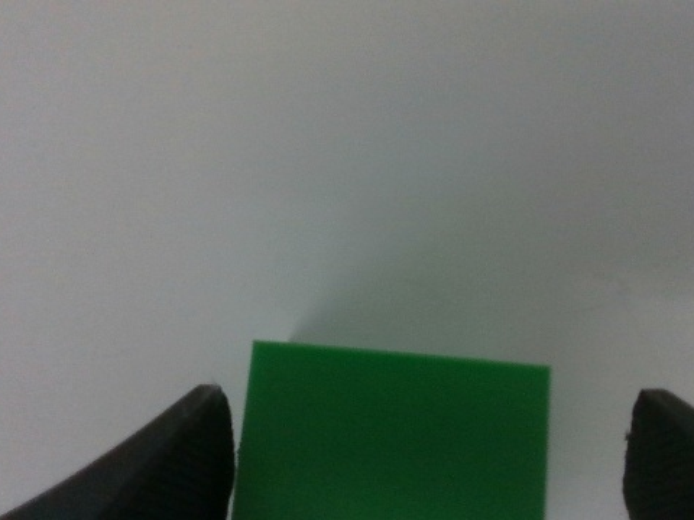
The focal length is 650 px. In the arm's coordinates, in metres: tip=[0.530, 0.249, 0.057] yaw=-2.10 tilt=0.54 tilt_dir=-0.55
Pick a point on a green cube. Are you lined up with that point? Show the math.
Green cube: pixel (396, 435)
Where the gripper would land: (432, 433)
Error right in the image ≈ -0.006 m
Error up in the image ≈ 0.000 m
Image right, in the arm's axes = (cos(yaw), sin(yaw)) = (cos(-2.10), sin(-2.10)) = (-0.505, -0.863)
Image up, in the arm's axes = (-sin(yaw), cos(yaw)) = (0.863, -0.505)
Move = error right × image right + error up × image up = -0.006 × (-0.505, -0.863) + 0.000 × (0.863, -0.505) = (0.003, 0.005) m
Target = tip + move = (0.530, 0.249) + (0.003, 0.005) = (0.533, 0.254) m
Length of the move = √(0.003² + 0.005²) = 0.006 m
Lined up (within 0.02 m)? 0.006 < 0.02, so yes
